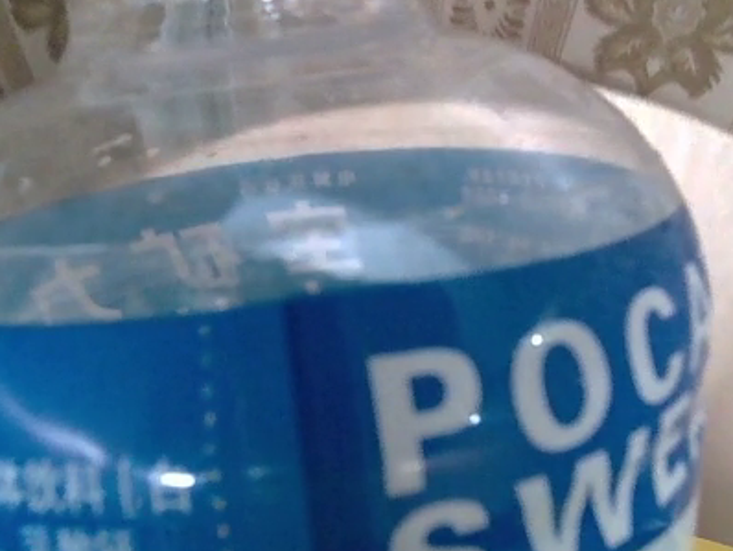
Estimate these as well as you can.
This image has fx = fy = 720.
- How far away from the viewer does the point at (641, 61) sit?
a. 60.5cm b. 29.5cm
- b. 29.5cm
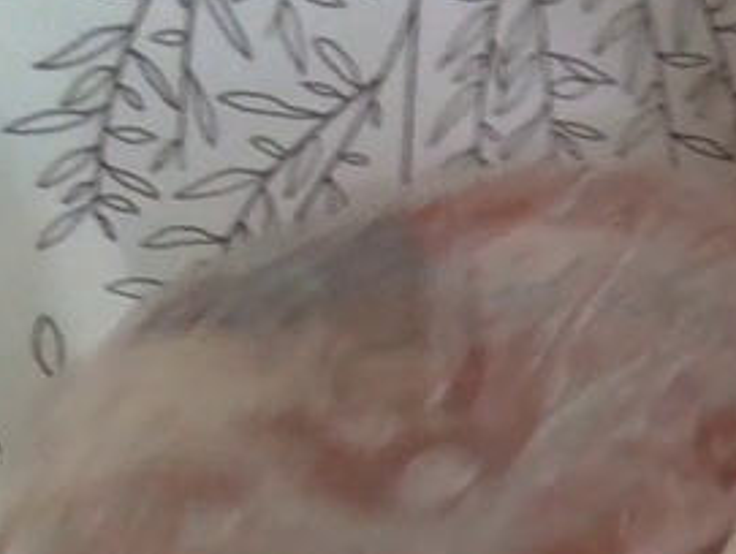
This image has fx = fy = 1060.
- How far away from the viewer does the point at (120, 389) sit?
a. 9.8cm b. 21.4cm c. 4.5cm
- a. 9.8cm
